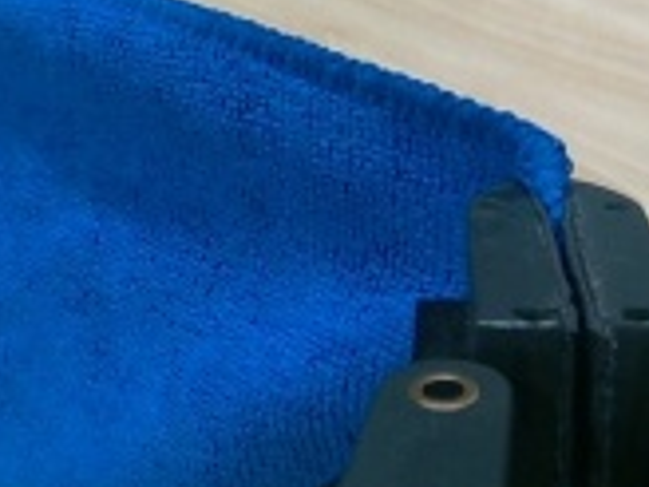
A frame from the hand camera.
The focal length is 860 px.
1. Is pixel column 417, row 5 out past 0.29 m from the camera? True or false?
True
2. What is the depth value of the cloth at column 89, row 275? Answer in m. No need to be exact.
0.19
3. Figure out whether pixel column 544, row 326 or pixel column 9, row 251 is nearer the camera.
pixel column 544, row 326
